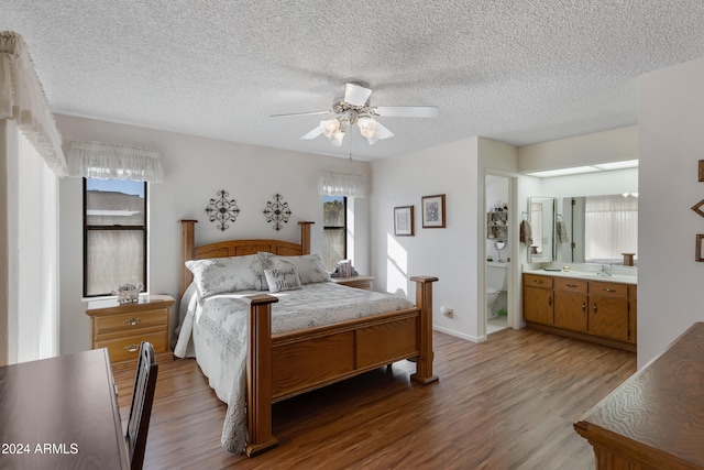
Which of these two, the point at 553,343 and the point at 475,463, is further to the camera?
the point at 553,343

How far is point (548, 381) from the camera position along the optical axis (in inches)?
122

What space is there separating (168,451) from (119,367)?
5.12 feet

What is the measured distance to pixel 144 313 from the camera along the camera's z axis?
3422mm

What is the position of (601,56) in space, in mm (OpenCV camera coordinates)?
(1544, -1104, 2189)

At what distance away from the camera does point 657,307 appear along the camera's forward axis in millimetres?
2412

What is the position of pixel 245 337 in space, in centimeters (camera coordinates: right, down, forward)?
(-70, 67, 232)

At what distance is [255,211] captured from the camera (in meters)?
4.50

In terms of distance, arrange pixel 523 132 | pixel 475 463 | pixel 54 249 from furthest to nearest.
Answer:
pixel 523 132, pixel 54 249, pixel 475 463

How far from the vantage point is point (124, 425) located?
228 centimetres

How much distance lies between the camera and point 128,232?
12.4 feet

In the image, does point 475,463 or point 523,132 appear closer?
point 475,463

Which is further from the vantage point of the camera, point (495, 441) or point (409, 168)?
point (409, 168)

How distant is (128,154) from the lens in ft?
11.7

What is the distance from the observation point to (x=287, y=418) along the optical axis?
2508mm

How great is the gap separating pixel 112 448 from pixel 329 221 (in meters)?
4.50

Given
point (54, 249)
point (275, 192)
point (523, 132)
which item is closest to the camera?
point (54, 249)

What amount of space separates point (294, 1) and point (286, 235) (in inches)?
131

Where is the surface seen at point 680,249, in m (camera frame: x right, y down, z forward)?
(2.14, 0.09, 2.31)

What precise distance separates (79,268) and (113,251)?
34 centimetres

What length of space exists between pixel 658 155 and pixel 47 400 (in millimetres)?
3492

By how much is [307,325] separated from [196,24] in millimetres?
1933

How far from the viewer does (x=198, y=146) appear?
13.4 ft
